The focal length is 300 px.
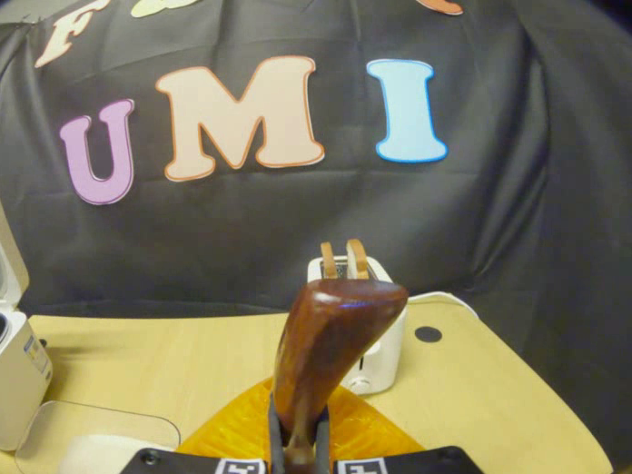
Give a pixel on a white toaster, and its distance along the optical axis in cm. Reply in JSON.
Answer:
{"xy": [386, 354], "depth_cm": 34.5}

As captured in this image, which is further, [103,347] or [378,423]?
[103,347]

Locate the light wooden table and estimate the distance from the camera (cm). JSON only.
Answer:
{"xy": [499, 418], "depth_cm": 28.1}

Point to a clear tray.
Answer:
[100, 454]

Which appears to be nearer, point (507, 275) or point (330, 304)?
point (330, 304)

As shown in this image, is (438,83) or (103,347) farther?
(438,83)

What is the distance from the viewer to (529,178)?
613 millimetres

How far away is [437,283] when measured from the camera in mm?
715

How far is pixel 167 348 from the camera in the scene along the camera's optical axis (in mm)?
482

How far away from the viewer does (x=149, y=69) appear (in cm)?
53.1

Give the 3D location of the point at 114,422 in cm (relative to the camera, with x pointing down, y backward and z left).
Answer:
(31.0, -27.3, 30.0)

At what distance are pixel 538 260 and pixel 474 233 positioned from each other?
9.43 inches

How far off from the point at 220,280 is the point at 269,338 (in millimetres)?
270

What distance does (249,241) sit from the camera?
70.3 centimetres

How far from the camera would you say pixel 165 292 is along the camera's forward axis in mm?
716

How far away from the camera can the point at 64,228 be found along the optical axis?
605 mm

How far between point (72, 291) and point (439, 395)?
0.99 meters

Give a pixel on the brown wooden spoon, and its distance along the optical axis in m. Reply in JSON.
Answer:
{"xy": [329, 340], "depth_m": 0.077}

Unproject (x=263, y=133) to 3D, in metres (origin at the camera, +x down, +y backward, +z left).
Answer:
(-0.269, -0.627, 0.115)

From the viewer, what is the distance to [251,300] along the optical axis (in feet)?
2.47

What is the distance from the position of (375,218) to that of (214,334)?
466mm
